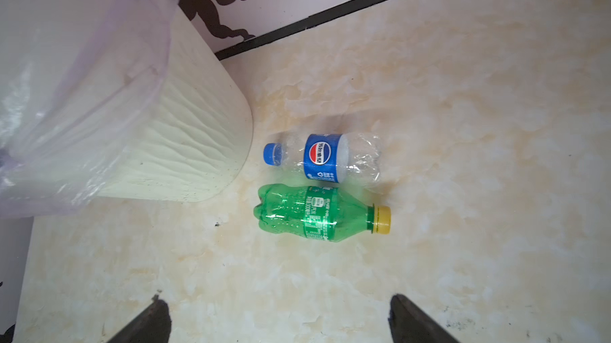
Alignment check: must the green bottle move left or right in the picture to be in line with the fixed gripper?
Left

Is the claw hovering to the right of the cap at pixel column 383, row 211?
No

